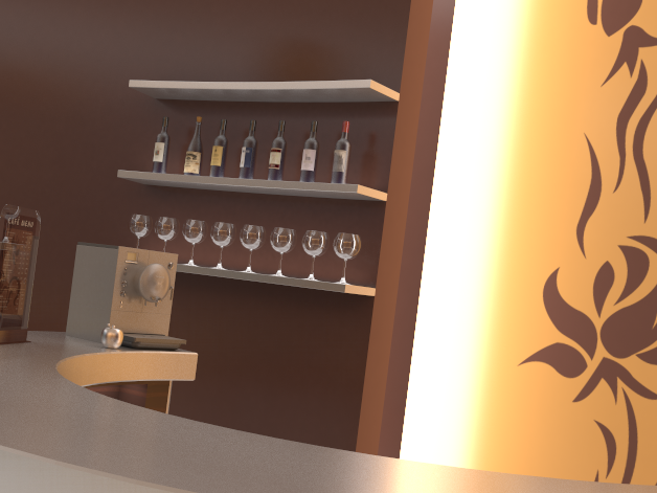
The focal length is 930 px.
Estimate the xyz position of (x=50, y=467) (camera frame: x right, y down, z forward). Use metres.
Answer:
(-0.39, 0.31, 1.27)

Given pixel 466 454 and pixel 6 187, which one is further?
pixel 6 187

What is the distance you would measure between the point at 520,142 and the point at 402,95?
2.54ft

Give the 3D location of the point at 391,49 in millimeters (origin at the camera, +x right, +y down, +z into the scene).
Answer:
(280, -876, 4185)

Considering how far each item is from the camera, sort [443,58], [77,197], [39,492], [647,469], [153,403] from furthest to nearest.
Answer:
[443,58] > [77,197] > [647,469] > [153,403] > [39,492]

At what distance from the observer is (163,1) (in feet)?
15.7

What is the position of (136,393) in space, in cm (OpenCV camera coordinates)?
(-67, 51, 319)

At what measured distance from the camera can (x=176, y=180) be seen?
4.37 metres

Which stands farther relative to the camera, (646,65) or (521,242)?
(521,242)

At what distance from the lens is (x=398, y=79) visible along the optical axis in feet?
13.6

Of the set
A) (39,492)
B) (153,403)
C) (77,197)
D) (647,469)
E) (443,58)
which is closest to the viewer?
(39,492)

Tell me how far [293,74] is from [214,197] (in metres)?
0.71

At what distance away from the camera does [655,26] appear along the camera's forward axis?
4204 millimetres

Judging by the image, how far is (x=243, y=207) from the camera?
177 inches

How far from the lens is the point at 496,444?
449 cm

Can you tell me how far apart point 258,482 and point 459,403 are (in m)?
3.46

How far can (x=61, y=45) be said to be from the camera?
16.2 feet

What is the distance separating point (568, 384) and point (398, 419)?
1524mm

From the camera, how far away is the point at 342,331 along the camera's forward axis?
417 cm

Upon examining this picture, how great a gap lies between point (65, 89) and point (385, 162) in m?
1.89

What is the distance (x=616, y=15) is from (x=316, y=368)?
2114 millimetres

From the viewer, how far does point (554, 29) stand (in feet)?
14.9

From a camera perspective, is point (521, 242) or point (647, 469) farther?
point (521, 242)
